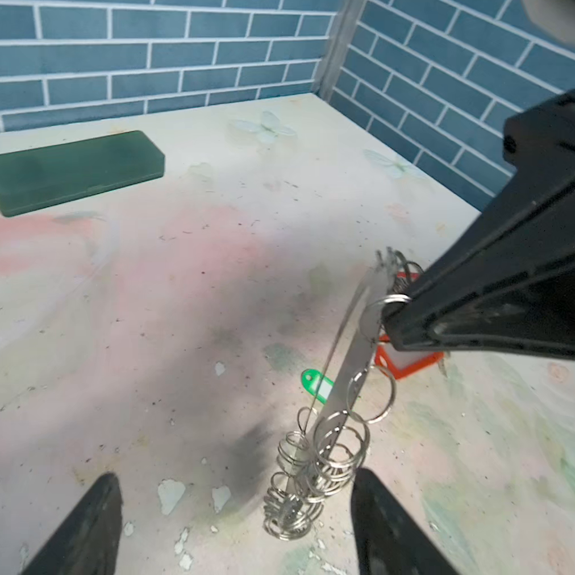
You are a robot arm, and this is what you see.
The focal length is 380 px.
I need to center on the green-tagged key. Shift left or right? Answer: right
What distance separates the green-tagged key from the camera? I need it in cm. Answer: 34.9 centimetres
